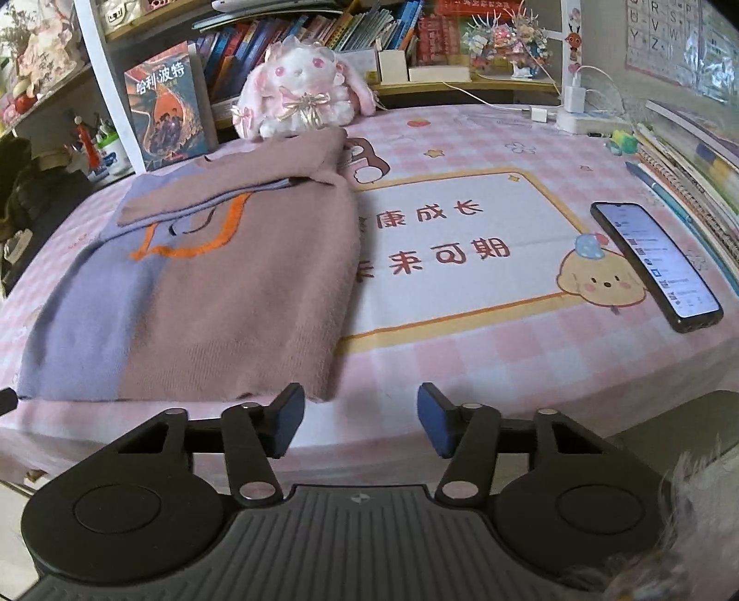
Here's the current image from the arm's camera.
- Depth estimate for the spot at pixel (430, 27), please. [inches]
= 19.7
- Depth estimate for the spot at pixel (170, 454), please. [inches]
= 2.5
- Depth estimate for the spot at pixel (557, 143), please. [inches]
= 15.6
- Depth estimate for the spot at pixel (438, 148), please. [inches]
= 15.9
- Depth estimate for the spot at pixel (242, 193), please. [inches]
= 14.1
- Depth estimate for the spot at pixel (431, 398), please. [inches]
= 4.4
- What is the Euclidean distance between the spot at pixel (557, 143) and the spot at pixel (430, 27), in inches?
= 14.1
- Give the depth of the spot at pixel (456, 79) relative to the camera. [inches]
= 21.2
